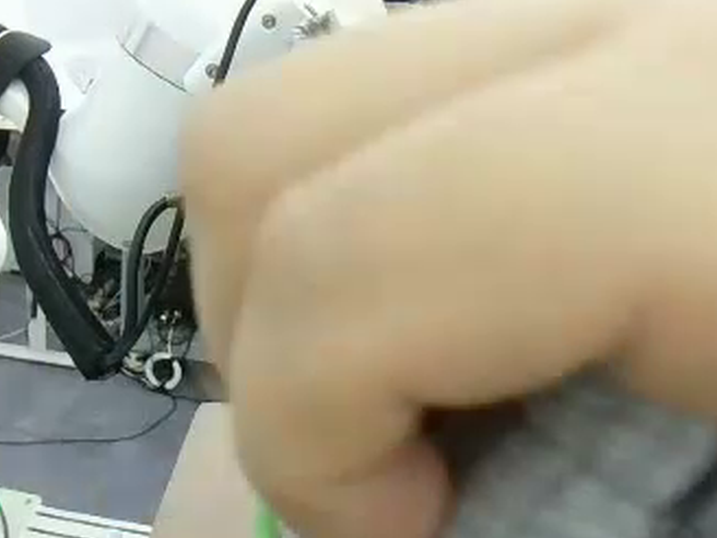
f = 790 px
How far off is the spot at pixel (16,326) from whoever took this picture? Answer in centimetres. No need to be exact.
Approx. 277 cm
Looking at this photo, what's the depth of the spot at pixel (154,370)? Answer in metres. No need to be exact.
Approx. 2.57 m
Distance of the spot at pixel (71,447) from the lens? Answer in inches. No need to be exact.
Approx. 86 in
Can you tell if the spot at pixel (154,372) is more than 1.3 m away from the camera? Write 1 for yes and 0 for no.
1
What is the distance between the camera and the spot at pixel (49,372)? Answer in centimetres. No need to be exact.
Approx. 252 cm
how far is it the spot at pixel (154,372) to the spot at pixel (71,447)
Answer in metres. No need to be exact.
Approx. 0.46 m
